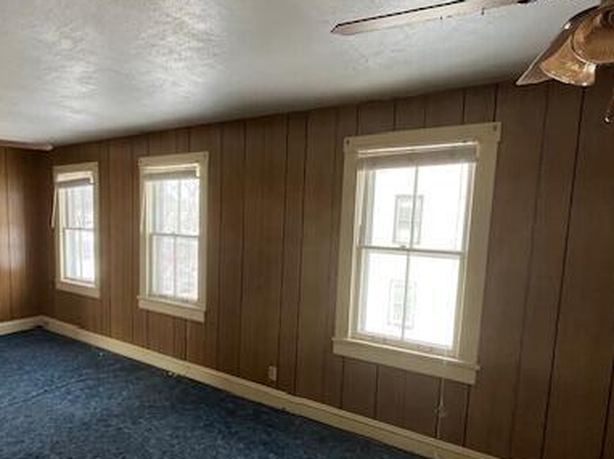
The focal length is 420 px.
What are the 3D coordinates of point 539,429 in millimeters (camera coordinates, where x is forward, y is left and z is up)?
(2737, -1349, -1215)

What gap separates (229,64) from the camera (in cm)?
235

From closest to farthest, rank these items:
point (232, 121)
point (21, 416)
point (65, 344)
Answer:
1. point (21, 416)
2. point (232, 121)
3. point (65, 344)

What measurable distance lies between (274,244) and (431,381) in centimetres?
154

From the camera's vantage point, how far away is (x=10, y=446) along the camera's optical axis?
2417mm

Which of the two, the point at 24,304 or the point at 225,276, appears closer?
the point at 225,276

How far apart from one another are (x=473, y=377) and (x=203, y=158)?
2.78 meters

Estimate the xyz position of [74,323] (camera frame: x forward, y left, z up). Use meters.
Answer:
(4.84, 2.99, -1.21)

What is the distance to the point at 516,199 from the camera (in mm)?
2830

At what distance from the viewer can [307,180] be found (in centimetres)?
341

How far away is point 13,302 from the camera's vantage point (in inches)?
192

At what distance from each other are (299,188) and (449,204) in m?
1.08

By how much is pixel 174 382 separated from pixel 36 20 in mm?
3184

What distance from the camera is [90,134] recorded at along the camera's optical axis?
13.8 feet

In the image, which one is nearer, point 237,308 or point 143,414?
point 143,414

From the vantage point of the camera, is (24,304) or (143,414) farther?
(24,304)

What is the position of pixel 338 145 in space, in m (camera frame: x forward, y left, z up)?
(3.30, -0.19, 0.62)

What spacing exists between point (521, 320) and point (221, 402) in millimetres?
2330

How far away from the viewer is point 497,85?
2.88 m

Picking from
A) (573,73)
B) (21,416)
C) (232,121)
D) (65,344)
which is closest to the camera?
(573,73)

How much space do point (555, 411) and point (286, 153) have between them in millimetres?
2466

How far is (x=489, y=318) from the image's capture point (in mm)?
2878

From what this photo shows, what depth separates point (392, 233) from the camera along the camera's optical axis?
10.4 feet
